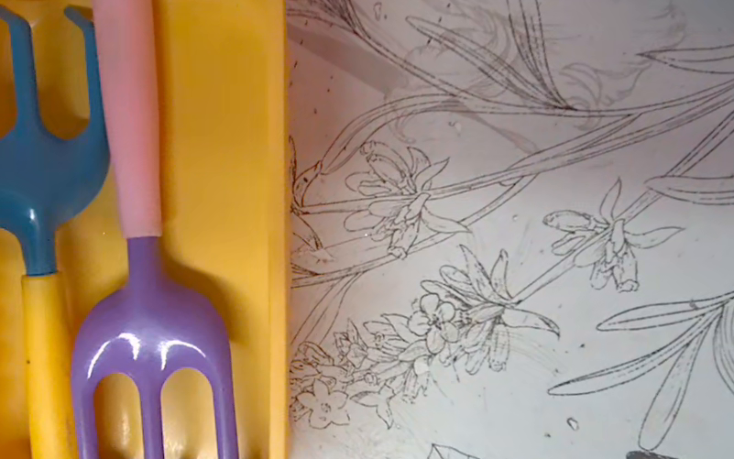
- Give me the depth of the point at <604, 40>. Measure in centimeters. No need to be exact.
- 26 centimeters.
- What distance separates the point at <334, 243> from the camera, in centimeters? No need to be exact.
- 26 centimeters.
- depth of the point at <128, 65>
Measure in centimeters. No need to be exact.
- 25 centimeters.
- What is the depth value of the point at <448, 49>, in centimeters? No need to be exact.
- 26 centimeters.
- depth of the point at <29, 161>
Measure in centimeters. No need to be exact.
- 23 centimeters.
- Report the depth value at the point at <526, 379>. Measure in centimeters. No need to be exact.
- 26 centimeters.
